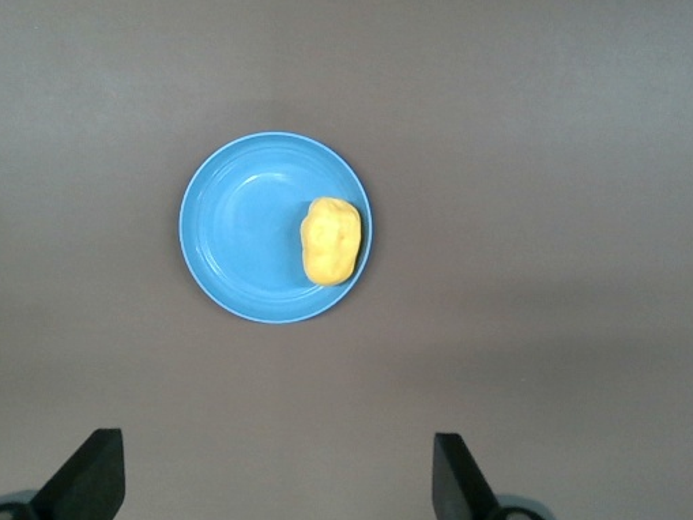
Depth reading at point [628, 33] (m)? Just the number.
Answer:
0.548
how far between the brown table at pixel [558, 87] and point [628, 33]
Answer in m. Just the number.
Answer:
0.087
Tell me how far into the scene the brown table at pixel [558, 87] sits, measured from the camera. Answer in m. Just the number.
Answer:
0.554
